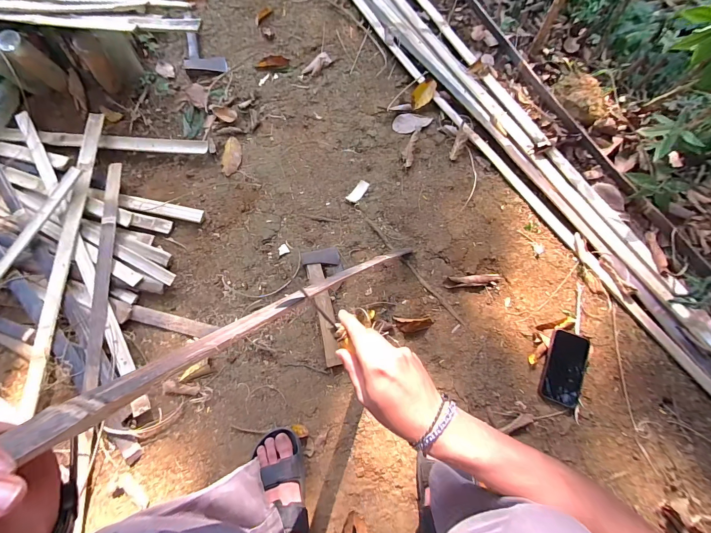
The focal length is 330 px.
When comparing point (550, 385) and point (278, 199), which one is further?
point (278, 199)

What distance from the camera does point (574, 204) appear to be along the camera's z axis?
84.8 cm

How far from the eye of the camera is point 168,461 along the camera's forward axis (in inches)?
25.76

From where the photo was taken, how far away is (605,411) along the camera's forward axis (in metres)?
0.661

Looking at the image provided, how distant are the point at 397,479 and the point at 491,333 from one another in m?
0.352

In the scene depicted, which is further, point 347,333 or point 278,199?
point 278,199

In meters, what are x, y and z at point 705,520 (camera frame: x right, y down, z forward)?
(0.636, 0.461, 0.599)

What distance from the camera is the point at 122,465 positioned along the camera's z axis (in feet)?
2.146

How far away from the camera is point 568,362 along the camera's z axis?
0.685 meters

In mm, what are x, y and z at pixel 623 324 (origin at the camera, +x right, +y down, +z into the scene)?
(588, 127, 723)

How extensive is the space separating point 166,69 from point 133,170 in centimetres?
36.7

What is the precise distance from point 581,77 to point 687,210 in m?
0.470

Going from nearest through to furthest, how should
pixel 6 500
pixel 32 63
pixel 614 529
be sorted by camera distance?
pixel 6 500 → pixel 614 529 → pixel 32 63

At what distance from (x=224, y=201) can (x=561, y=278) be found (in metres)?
0.854

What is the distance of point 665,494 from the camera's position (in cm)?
61.1

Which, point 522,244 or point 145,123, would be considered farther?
point 145,123

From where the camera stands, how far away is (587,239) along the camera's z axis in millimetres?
792

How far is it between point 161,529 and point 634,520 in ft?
1.390

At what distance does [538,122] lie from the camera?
0.973 m

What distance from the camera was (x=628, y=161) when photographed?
89.8 cm

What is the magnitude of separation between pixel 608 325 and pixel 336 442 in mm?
636

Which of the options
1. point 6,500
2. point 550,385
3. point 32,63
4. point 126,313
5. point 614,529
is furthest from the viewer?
point 32,63

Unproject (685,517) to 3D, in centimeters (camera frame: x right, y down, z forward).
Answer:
(60.3, 45.9, 60.3)
